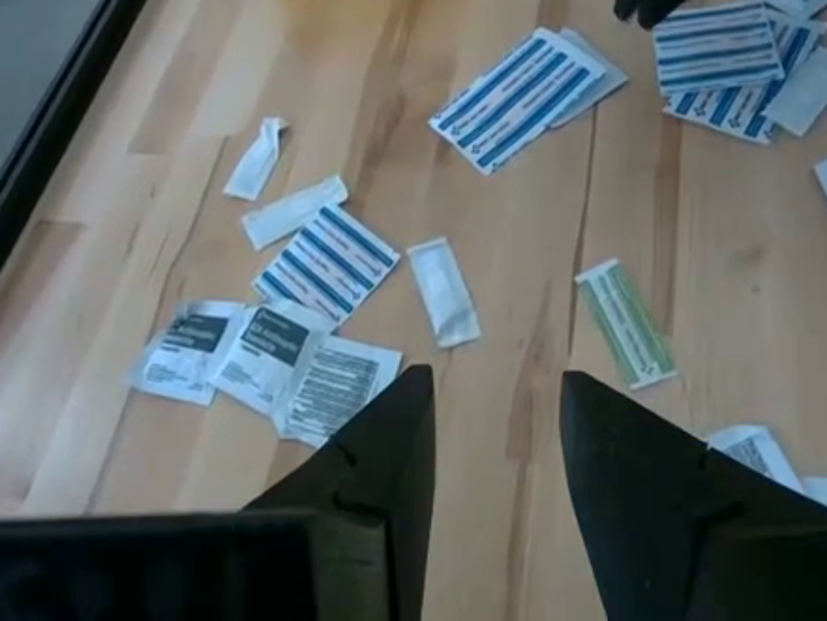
Would a leftward sideways sweep of the gripper, in the camera's view, be the direction that could clip the greenish strip @ (625, 321)?
No
Suppose the striped strip @ (327, 259) stays put and the gripper edges right from the camera's view. Does the gap between them shrink?
No
To crop away whatever lies beyond the striped strip @ (327, 259), on the side opposite the greenish strip @ (625, 321), which edge of the image would you trim, right or left?
Left
